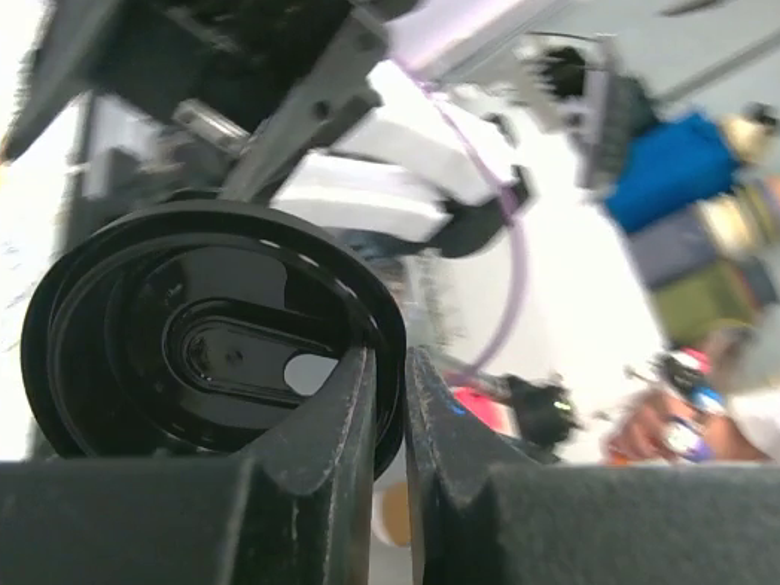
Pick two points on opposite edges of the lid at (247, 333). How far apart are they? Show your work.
Actual span ≈ 8.3 cm
Endpoints: (24, 321), (404, 343)
Span in the image = √((404 - 24)² + (343 - 321)²) = 381 px
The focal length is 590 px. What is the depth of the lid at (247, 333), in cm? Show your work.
Distance = focal length · actual span / span in the image = 590 · 8.3 / 381 = 12.9 cm
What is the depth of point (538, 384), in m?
1.07
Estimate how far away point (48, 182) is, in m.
0.49
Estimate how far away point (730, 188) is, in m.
2.28
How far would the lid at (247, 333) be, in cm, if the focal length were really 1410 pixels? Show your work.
Distance = focal length · actual span / span in the image = 1410 · 8.3 / 381 = 30.7 cm
